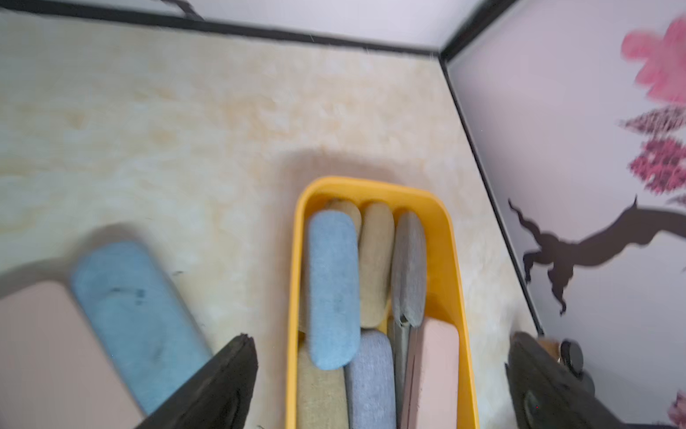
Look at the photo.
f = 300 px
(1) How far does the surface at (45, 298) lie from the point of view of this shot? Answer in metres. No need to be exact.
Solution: 0.28 metres
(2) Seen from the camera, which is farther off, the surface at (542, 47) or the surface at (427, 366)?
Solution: the surface at (542, 47)
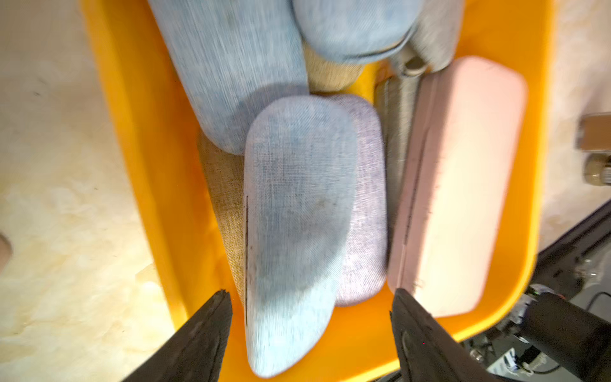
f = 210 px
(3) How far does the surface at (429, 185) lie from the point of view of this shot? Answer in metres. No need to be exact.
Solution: 0.14 metres
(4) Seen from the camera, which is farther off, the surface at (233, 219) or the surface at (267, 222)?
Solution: the surface at (233, 219)
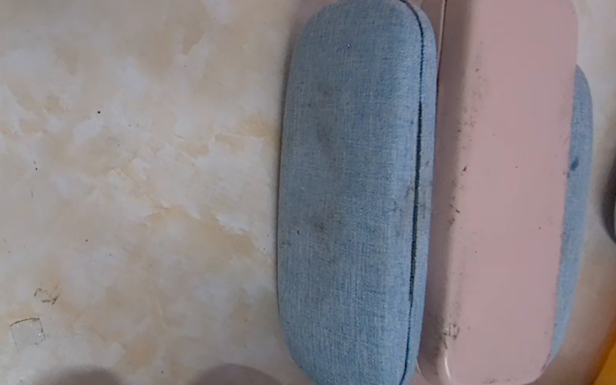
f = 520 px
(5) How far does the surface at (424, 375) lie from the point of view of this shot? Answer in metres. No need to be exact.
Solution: 0.24 metres
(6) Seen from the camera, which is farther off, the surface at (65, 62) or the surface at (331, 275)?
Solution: the surface at (331, 275)
